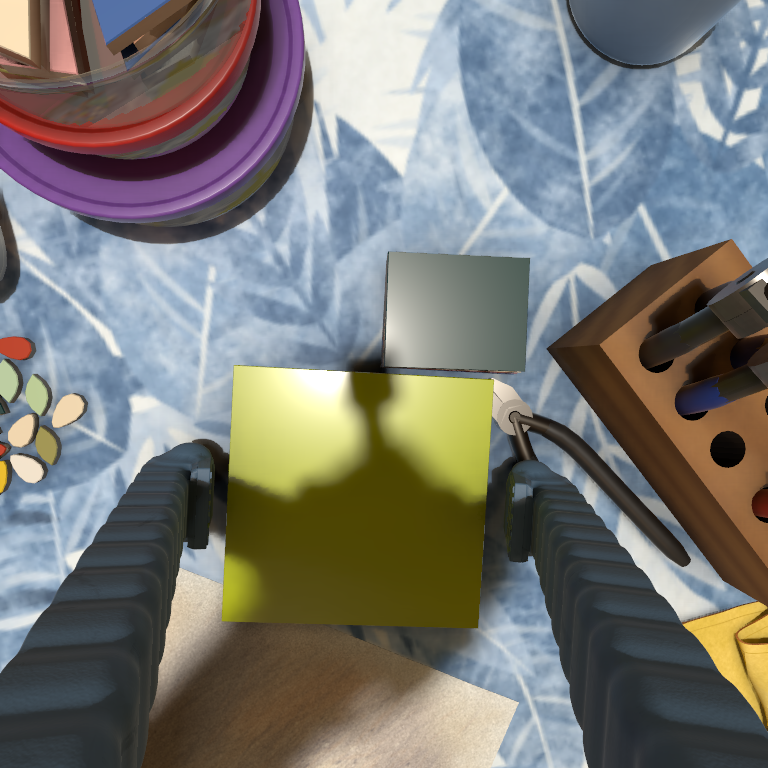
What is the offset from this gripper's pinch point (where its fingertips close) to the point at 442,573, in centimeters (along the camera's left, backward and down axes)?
(-4.3, 0.0, 4.1)

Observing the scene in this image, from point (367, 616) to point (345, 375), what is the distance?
0.13 meters

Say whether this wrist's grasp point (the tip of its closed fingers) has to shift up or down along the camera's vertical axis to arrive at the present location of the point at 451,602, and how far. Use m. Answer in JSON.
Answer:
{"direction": "down", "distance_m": 0.057}

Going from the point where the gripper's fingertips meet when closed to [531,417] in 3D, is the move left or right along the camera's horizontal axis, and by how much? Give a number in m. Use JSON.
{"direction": "right", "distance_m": 0.094}

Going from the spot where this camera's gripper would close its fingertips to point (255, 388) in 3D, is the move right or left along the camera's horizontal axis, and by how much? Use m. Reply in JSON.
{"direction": "left", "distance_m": 0.054}

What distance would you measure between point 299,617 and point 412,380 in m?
0.14

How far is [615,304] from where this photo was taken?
29.9cm

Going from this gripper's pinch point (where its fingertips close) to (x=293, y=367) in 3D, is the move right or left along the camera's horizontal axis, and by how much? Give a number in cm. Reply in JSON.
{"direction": "left", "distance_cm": 3.9}

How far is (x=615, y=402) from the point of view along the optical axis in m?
0.28

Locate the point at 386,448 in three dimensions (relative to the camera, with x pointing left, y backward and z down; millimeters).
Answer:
(-1, -293, 34)

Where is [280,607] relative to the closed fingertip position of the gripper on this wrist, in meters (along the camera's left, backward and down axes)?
(0.042, 0.004, 0.057)

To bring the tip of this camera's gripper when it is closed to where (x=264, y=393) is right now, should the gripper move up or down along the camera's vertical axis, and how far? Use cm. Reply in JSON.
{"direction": "up", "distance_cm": 5.5}

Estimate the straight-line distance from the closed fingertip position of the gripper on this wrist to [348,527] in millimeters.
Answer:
17

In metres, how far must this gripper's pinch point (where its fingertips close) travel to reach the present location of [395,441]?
0.04

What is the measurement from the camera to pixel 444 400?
29.4 centimetres

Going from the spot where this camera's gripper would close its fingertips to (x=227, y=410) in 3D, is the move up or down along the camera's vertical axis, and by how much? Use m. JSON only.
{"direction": "up", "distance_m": 0.045}

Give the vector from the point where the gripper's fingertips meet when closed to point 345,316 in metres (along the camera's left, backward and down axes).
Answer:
(0.010, -0.017, -0.098)

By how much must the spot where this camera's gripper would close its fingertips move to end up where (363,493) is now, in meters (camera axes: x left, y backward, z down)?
(-0.001, 0.004, -0.003)

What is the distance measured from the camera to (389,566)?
29.5 cm

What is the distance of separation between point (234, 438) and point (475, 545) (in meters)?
0.14
